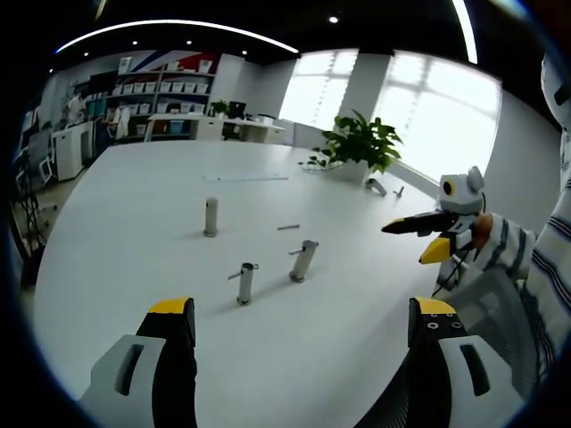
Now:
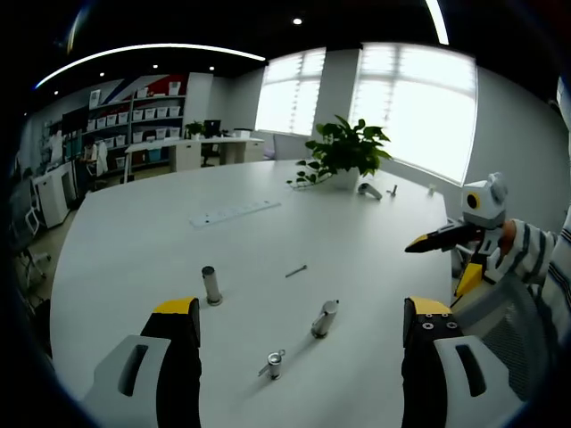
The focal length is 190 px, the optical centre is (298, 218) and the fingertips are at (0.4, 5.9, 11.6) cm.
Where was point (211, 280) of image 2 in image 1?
[212, 212]
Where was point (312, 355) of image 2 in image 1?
[286, 292]
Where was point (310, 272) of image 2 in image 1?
[302, 232]
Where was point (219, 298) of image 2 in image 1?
[215, 232]
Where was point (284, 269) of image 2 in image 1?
[277, 224]
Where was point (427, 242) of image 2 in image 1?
[403, 225]
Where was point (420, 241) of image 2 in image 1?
[397, 222]
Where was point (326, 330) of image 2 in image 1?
[303, 275]
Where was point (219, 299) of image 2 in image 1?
[214, 232]
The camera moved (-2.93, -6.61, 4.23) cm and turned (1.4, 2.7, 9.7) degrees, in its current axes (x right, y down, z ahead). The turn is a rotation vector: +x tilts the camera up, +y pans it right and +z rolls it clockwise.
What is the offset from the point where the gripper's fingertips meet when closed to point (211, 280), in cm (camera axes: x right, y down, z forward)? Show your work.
Same point in image 1: (212, 212)
Lens distortion: too large to triangulate
Depth by eye ≈ 22.6 cm
Right of the camera ≈ -11.8 cm
Down from the camera ≈ 8.4 cm
From the fingertips = (right, down, depth) − fingertips = (-11.8, 8.4, 22.6) − (0.4, 5.9, 11.6) = (-12.2, 2.5, 11.0) cm
If I closed now, would that point be between the fingertips? no
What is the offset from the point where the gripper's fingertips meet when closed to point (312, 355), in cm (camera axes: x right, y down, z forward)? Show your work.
Same point in image 1: (286, 292)
Lens distortion: too large to triangulate
Depth by eye ≈ 20.0 cm
Right of the camera ≈ 1.8 cm
Down from the camera ≈ 17.9 cm
From the fingertips = (right, down, depth) − fingertips = (1.8, 17.9, 20.0) − (0.4, 5.9, 11.6) = (1.4, 12.0, 8.4) cm
If I closed now, would that point be between the fingertips? no
